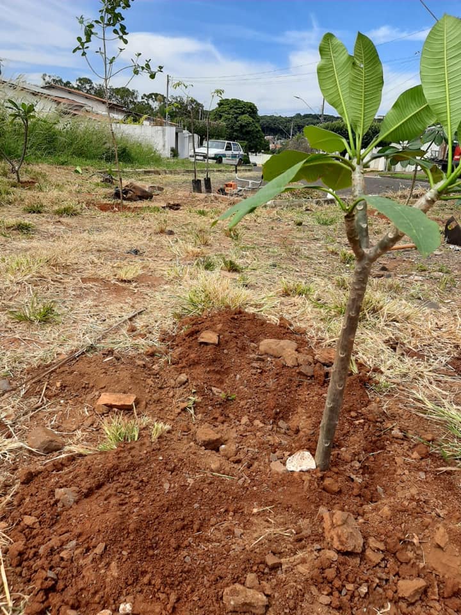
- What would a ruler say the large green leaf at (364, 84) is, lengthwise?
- 0.24 metres.
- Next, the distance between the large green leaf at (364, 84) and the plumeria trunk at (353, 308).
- 0.56 metres.
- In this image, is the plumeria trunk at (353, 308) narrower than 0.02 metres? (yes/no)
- No.
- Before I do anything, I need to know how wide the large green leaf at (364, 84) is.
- 0.08 metres.
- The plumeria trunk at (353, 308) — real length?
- 0.81 metres.
